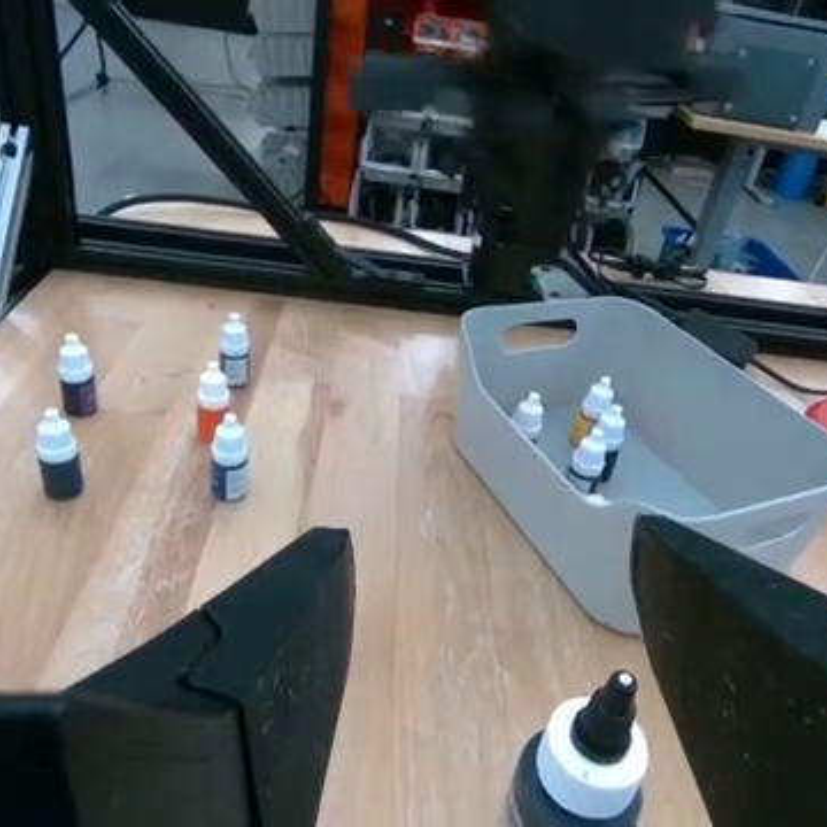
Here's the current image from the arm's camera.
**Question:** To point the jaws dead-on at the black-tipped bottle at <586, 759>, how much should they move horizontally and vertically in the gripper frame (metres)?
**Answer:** 0.030 metres right, then 0.093 metres down

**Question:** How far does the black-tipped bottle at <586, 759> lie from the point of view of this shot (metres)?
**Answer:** 0.189 metres

